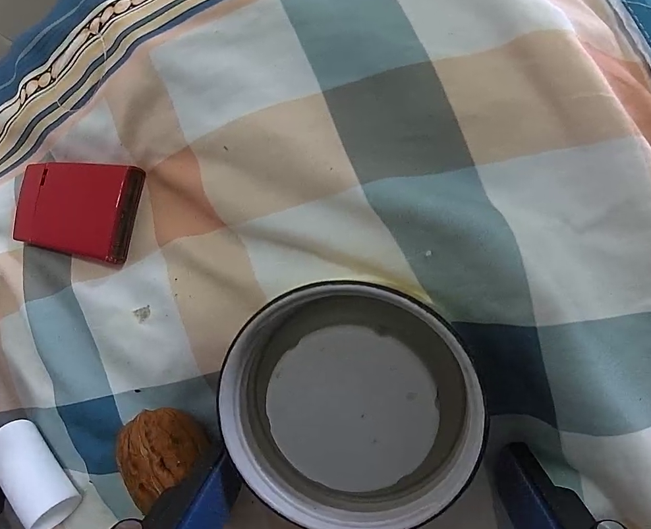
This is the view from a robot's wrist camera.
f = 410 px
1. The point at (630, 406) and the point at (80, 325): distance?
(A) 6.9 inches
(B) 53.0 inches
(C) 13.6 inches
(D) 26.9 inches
A
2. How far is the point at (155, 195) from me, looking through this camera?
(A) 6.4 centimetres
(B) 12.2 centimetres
B
